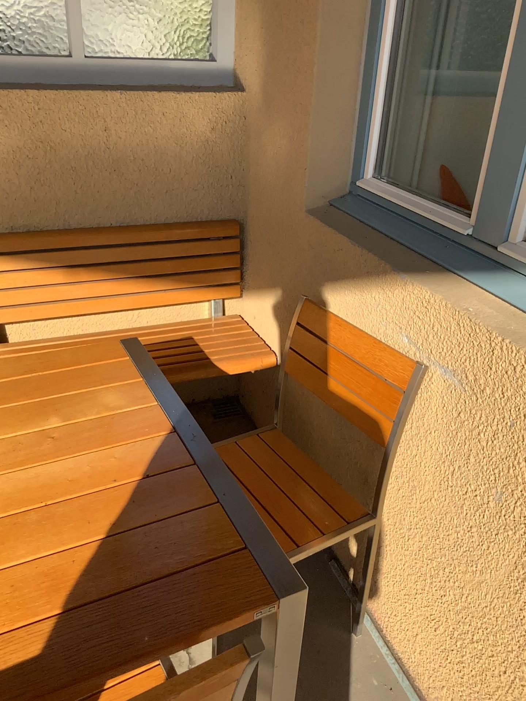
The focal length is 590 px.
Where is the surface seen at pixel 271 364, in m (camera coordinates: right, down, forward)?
(0.02, 0.06, 2.06)

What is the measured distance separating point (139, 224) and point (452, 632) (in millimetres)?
1658

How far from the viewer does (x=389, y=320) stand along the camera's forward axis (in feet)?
4.59

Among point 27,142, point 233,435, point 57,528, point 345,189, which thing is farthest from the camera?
point 233,435

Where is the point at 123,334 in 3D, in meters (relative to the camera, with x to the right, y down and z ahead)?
(-0.54, -0.06, 2.24)

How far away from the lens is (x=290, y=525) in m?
1.36

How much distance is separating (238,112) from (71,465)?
1531mm

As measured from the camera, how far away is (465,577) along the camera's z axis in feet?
4.11

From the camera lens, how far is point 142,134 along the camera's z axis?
2.04 m

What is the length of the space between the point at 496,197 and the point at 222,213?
4.16 feet

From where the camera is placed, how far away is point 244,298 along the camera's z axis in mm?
2348

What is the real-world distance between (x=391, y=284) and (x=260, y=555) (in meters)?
0.72

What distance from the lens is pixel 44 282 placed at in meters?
2.07

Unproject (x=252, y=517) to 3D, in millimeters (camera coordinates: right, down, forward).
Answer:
(-21, 291, 1007)

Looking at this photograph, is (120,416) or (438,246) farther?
(438,246)

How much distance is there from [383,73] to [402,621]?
1.47 meters

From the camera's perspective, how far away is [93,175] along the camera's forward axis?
6.71 feet

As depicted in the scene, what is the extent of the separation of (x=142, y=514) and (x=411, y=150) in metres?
1.51

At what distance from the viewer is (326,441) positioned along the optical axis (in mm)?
1830

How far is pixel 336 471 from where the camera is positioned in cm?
179

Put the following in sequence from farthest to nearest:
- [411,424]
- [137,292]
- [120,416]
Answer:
[137,292] → [411,424] → [120,416]

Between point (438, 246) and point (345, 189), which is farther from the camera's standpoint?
point (345, 189)

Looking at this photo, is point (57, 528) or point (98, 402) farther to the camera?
point (98, 402)
